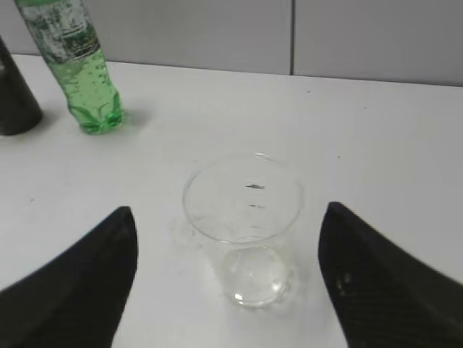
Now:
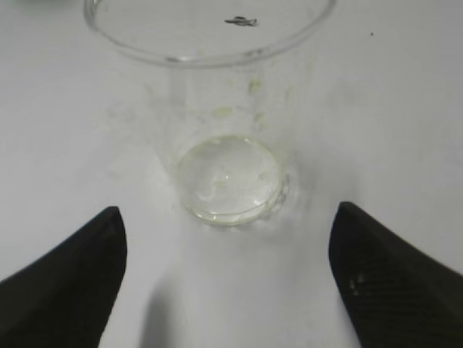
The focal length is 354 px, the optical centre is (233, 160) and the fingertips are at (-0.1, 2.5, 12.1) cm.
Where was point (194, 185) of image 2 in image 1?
[232, 280]
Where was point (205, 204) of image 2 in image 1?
[240, 293]
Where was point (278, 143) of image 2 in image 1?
[284, 248]
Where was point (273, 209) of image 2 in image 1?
[283, 295]
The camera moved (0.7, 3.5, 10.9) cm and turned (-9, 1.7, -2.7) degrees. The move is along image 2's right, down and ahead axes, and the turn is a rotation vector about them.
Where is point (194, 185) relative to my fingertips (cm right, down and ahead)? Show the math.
In image 1: (232, 280)
Lens distortion: small
With the camera's turn undone = (232, 280) rotated by (9, -1.7, 2.7) degrees = (218, 220)
Shift in y = 220 - 185 = 35 px
Pixels from centre = 220 - 160 = 60 px
Depth = (focal length * move down - pixels from centre * move ahead) / shift = (354 * 3.5 - 60 * 10.9) / 35 = (1239 - 654) / 35 = 585 / 35 = 16.7 cm
Right of the camera = (x - centre x) * depth / focal length = (194 - 233) * 16.7 / 354 = -1.8 cm
Down from the camera = (y - centre y) * depth / focal length = (185 - 160) * 16.7 / 354 = 1.2 cm
Offset = (right, down, depth) - fingertips = (-1.8, 1.2, 16.7) - (-0.1, 2.5, 12.1) = (-1.7, -1.3, 4.6) cm
Between the fingers? no
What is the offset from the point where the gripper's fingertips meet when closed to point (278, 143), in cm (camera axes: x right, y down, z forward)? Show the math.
In image 1: (284, 248)
Lens distortion: small
With the camera's turn undone = (284, 248) rotated by (9, -1.7, 2.7) degrees = (269, 192)
Shift in y = 192 - 143 = 49 px
Pixels from centre = 192 - 160 = 32 px
Depth = (focal length * move down - pixels from centre * move ahead) / shift = (354 * 3.5 - 32 * 10.9) / 49 = (1239 - 348.8) / 49 = 890.2 / 49 = 18.2 cm
Right of the camera = (x - centre x) * depth / focal length = (278 - 233) * 18.2 / 354 = 2.3 cm
Down from the camera = (y - centre y) * depth / focal length = (143 - 160) * 18.2 / 354 = -0.9 cm
Offset = (right, down, depth) - fingertips = (2.3, -0.9, 18.2) - (-0.1, 2.5, 12.1) = (2.4, -3.4, 6.1) cm
Between the fingers? no
